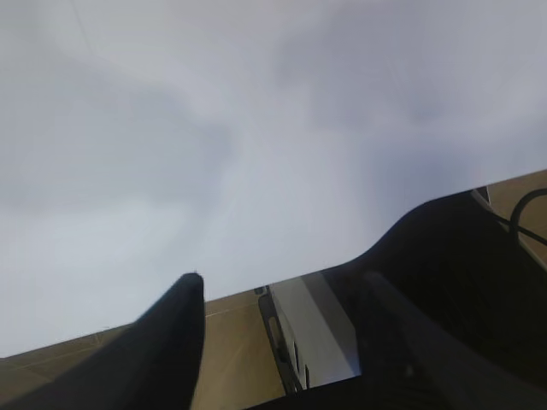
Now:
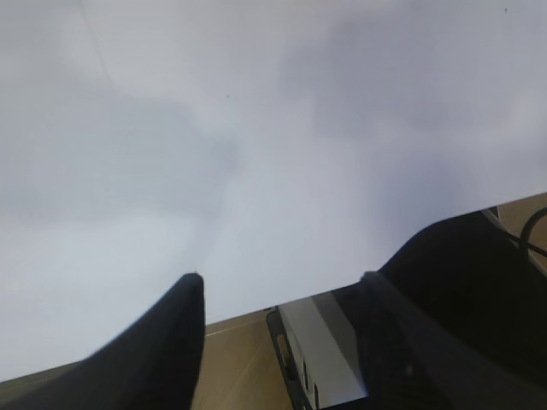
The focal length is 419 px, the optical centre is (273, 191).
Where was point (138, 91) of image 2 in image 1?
[127, 69]
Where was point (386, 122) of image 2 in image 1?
[378, 103]
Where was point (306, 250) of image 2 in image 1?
[297, 231]
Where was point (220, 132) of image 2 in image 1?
[211, 112]
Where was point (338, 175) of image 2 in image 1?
[329, 156]
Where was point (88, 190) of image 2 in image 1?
[77, 170]
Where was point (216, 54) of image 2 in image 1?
[207, 32]
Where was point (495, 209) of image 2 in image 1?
[484, 191]
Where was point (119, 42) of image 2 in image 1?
[107, 18]
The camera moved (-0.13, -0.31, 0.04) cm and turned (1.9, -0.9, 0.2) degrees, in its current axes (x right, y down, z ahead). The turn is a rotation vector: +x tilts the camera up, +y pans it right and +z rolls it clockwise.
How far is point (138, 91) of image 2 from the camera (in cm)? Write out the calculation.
In image 1: (127, 69)
Lens distortion: small
Corrected for the turn = (127, 69) rotated by (-1.9, 0.9, -0.2) degrees = (135, 85)
Shift in y = 85 − 91 = -6 px, too small to triangulate
Estimated depth ≈ 22.4 cm
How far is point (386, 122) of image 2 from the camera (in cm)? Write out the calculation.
In image 1: (378, 103)
Lens distortion: small
Corrected for the turn = (378, 103) rotated by (-1.9, 0.9, -0.2) degrees = (384, 117)
Shift in y = 117 − 122 = -5 px, too small to triangulate
Estimated depth ≈ 24.2 cm
